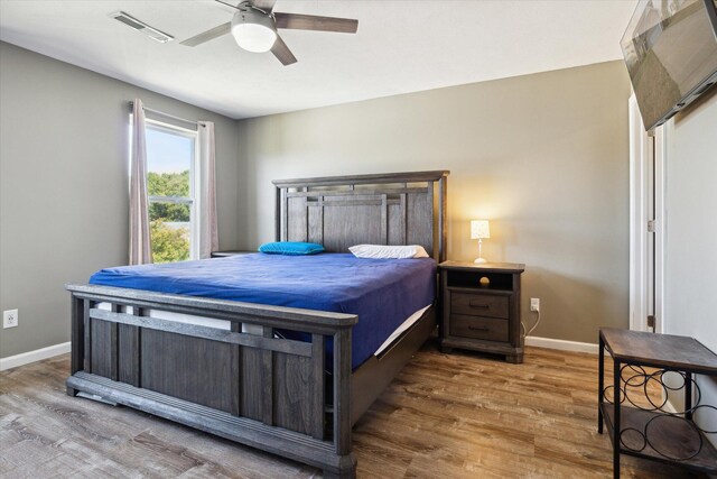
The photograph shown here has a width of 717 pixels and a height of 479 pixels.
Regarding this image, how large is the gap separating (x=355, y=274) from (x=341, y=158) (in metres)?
2.20

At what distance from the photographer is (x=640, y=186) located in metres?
2.78

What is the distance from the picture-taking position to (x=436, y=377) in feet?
8.38

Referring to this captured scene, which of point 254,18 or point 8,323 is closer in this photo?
point 254,18

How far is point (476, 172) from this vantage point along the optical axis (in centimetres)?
345

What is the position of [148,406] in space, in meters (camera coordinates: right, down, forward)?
(-1.14, 0.91, 1.93)

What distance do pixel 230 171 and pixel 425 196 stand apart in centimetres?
271

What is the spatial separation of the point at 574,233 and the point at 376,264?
1.79 m

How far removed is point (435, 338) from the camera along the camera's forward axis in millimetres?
3412

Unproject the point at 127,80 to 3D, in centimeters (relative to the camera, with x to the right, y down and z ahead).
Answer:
(-225, -154, 343)

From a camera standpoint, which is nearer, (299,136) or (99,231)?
(99,231)

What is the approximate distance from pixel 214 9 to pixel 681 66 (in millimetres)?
2538

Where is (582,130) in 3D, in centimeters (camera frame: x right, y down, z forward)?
(193, -94, 306)

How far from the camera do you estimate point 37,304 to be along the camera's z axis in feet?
9.55

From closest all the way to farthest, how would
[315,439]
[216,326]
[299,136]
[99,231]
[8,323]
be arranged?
[315,439] → [216,326] → [8,323] → [99,231] → [299,136]

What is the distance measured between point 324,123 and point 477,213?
6.82ft

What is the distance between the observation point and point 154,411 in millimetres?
1906

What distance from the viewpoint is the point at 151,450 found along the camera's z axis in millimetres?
1709

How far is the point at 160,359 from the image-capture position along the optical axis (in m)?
1.95

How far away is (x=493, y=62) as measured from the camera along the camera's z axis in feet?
9.83

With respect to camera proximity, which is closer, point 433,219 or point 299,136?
point 433,219

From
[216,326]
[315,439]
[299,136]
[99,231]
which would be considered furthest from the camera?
[299,136]

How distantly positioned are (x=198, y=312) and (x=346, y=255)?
1.91m
